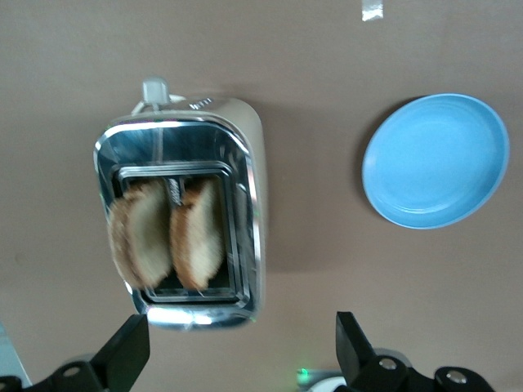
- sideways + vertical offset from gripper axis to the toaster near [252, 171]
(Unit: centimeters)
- 0.1 centimeters left, 7.6 centimeters up
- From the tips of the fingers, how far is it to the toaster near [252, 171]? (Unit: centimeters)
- approx 15.7 centimeters
